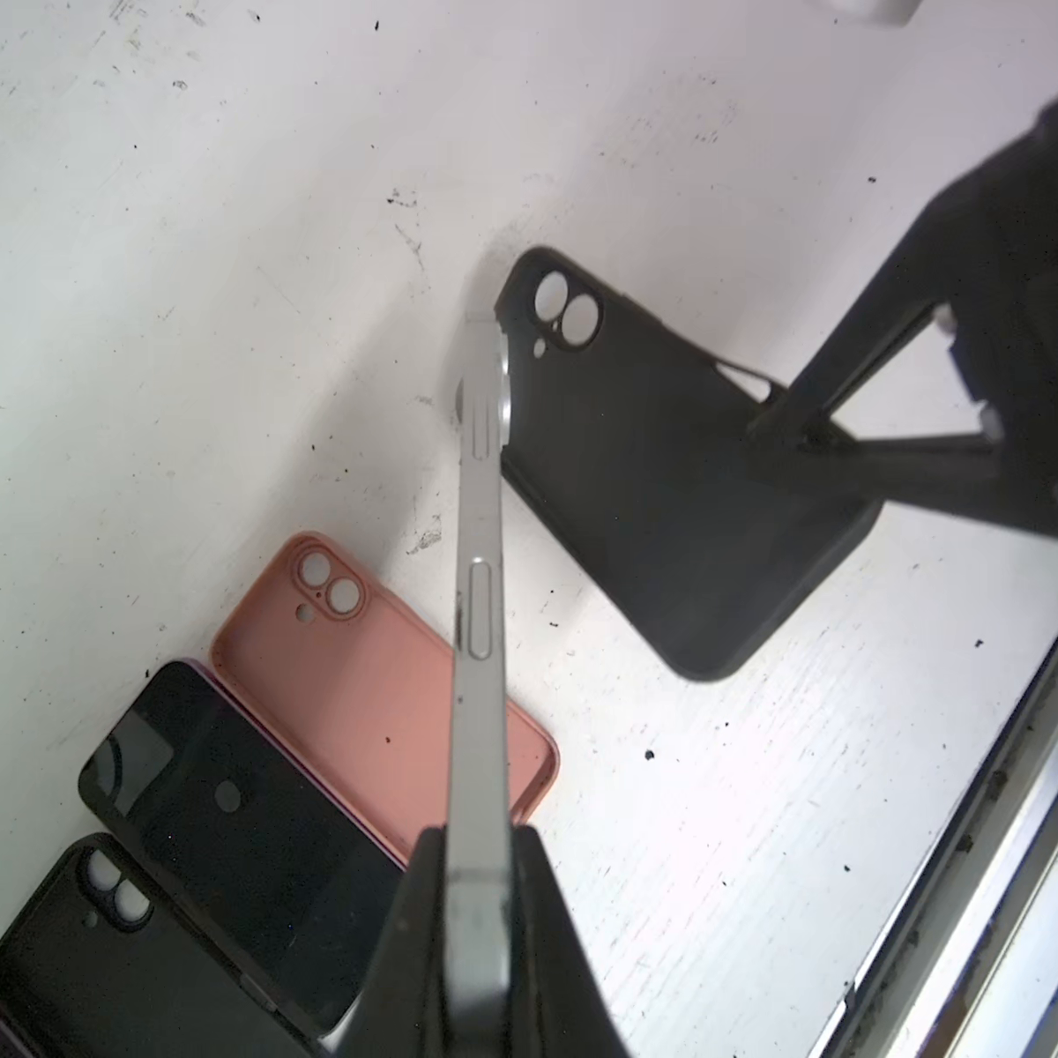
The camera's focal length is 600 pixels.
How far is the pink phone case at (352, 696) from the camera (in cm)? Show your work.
True size ≈ 7.8 cm
Edges: (294, 757), (424, 622)
Size in pixels = sqrt((424 - 294)^2 + (757 - 622)^2) = 187 px
Depth = focal length * true size / size in pixels = 600 * 7.8 / 187 = 25.0 cm
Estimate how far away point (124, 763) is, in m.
0.256
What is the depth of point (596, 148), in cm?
29.6
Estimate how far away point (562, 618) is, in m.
0.260
